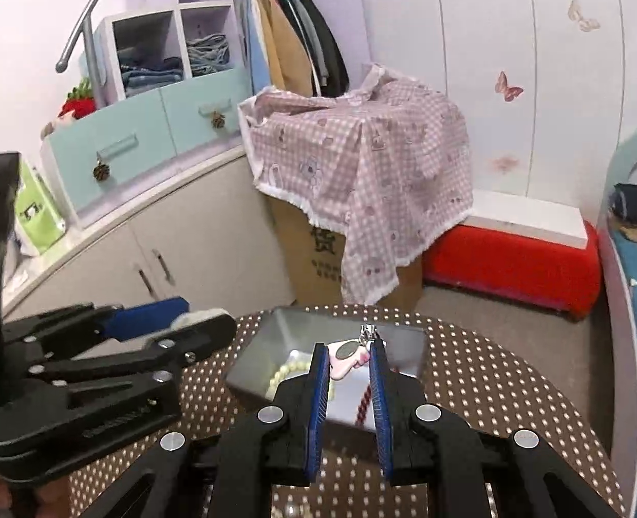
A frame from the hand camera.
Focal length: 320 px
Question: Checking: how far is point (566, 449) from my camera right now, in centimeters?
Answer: 16.6 cm.

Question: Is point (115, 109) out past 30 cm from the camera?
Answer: Yes.

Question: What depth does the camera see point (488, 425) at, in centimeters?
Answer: 21.2 cm.

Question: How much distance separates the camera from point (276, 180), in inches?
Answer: 39.5 in.

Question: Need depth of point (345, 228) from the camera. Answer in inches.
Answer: 33.8 in.

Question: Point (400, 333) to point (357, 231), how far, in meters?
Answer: 0.587 m.

